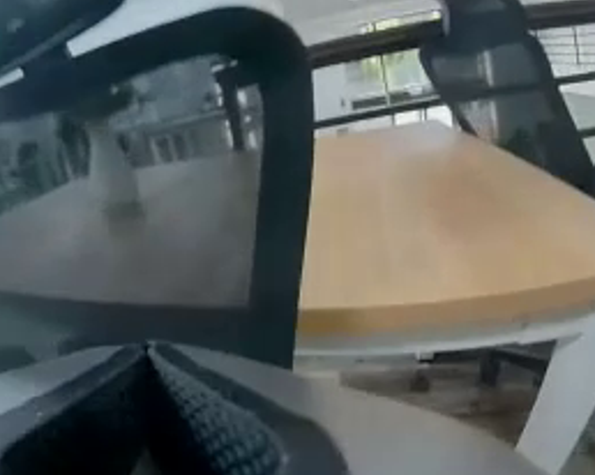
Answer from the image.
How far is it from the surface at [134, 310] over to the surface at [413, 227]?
31.8 cm

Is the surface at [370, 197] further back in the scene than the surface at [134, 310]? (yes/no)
yes

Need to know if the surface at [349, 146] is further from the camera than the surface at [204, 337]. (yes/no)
yes

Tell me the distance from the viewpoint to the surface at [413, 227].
42.7 cm

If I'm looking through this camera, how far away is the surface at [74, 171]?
28.7 cm

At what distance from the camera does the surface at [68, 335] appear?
32.9 cm

